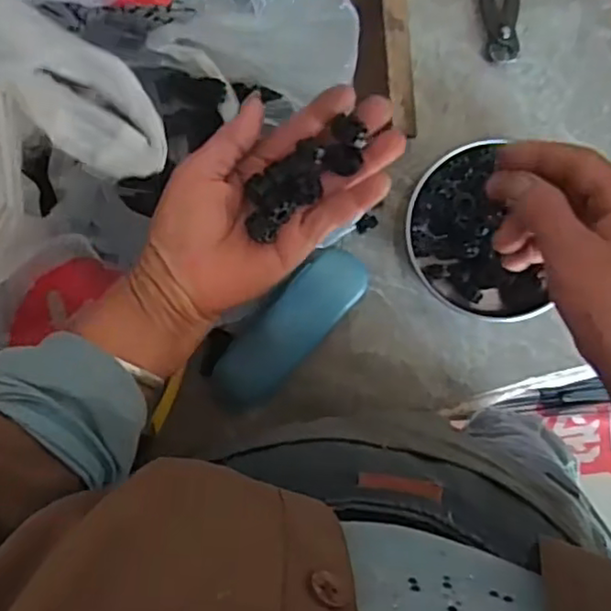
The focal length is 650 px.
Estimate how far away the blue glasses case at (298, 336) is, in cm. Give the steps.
Endpoints: (352, 255), (220, 398)
Real span ≈ 15.7 cm
Span in the image = √((352 − 220)² + (398 − 255)²) = 195 px
Distance from the camera = focal length × real span / span in the image = 650 × 15.7 / 195 = 52.3 cm
